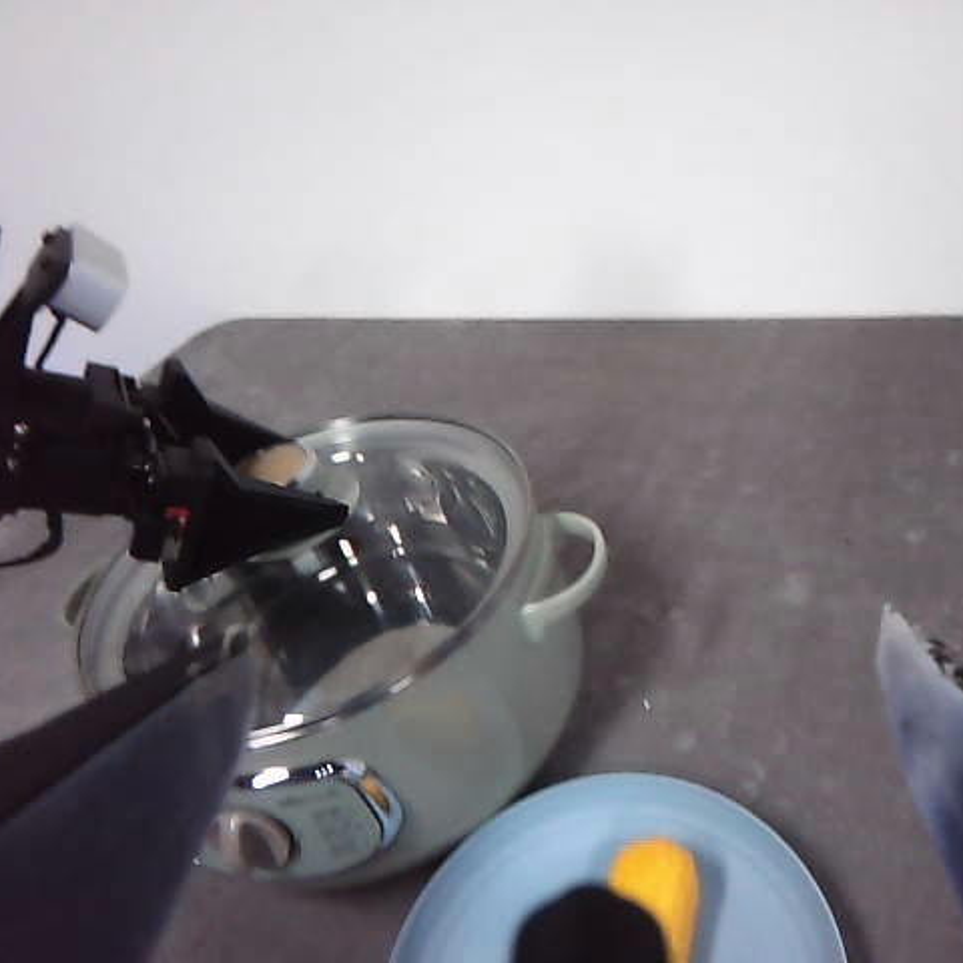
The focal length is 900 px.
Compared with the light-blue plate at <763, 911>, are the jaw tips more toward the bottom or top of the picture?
top

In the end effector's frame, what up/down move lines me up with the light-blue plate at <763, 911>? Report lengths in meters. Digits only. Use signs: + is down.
+0.258

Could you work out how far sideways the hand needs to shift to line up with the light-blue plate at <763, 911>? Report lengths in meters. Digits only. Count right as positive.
+0.085

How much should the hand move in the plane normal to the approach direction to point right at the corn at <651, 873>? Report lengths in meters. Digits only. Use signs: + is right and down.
(+0.033, +0.232)

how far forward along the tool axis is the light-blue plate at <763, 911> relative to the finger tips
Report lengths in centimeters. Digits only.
19.6

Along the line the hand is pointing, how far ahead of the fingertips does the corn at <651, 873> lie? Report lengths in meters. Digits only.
0.192

